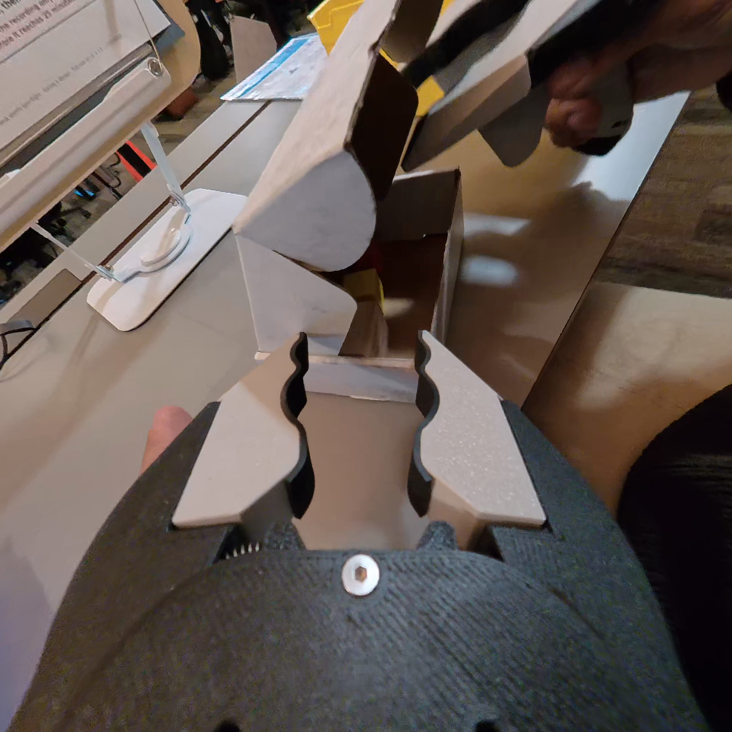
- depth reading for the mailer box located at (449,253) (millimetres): 191
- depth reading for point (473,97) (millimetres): 144
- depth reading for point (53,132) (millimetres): 243
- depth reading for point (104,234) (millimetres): 516
